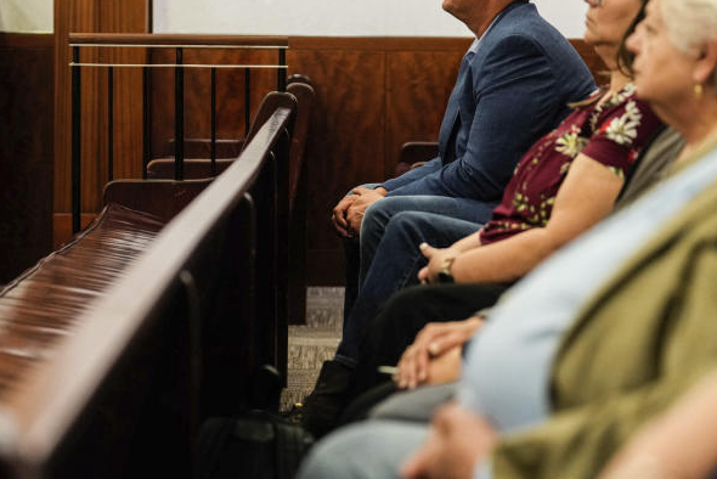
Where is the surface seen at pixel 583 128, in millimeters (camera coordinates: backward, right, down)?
(-2586, 433, -214)

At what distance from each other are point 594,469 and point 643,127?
138cm

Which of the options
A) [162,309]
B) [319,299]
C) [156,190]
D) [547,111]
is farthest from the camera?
[319,299]

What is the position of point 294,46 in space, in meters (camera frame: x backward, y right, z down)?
(-5.96, -0.28, -0.85)

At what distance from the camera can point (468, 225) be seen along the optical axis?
3.28 metres

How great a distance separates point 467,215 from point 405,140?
8.41ft

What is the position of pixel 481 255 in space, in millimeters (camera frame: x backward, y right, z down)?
(-2610, 239, 32)

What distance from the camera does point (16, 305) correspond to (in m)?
2.66

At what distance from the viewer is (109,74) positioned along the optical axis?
5.04 metres

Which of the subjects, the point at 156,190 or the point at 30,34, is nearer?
the point at 156,190

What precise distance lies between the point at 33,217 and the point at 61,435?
541cm

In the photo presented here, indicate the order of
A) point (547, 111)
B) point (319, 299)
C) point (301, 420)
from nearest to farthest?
point (301, 420) → point (547, 111) → point (319, 299)

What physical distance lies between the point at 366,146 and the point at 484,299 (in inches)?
142

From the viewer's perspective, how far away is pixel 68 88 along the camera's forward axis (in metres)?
5.81

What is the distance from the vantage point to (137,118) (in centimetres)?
582

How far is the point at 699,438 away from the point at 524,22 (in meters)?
2.76

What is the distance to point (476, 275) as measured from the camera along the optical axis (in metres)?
2.61

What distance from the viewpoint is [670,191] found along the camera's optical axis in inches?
50.3

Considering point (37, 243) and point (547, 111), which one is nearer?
point (547, 111)

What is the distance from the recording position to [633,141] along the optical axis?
2.35m

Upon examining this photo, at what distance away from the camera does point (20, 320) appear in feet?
8.18

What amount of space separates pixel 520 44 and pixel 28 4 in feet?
10.7

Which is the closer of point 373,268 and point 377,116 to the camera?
point 373,268
